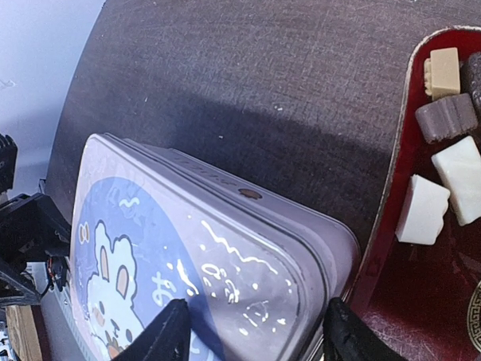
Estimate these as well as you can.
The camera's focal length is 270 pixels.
If the robot was trying to centre the tray located at (437,295), did its aim overshoot to the left?
yes
If you stood in front of the camera looking at it, would the tray located at (437,295) be on your left?
yes
